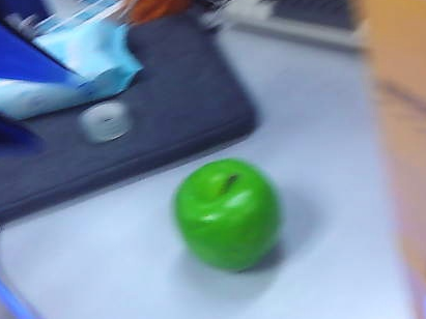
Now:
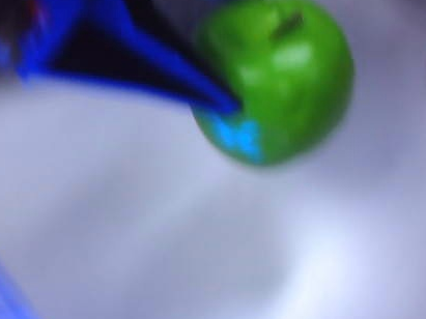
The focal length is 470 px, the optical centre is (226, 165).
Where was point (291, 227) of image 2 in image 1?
[314, 271]
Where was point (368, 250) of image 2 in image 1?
[388, 280]
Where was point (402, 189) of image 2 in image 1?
hidden
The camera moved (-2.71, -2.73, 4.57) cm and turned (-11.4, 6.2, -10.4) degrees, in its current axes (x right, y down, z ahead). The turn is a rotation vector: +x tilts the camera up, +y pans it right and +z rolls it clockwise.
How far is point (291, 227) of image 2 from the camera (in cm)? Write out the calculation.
In image 1: (314, 271)
Lens distortion: small
Without the rotation = (314, 271) rotated by (11.4, -6.2, 10.4) degrees = (249, 184)
Shift in y = 184 - 227 = -43 px
Pixels from centre = 184 - 165 = 19 px
Depth = (focal length * move down - pixels from centre * move ahead) / shift = (470 * (-2.73) - 19 * 4.57) / (-43) = (-1283.1 - 86.83) / (-43) = -1369.93 / (-43) = 31.9 cm
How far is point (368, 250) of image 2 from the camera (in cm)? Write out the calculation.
In image 1: (388, 280)
Lens distortion: small
Without the rotation = (388, 280) rotated by (11.4, -6.2, 10.4) degrees = (315, 204)
Shift in x = 315 - 368 = -53 px
Pixels from centre = 315 - 226 = 89 px
Depth = (focal length * move right - pixels from centre * move ahead) / shift = (470 * (-2.71) - 89 * 4.57) / (-53) = (-1273.7 - 406.73) / (-53) = -1680.43 / (-53) = 31.7 cm
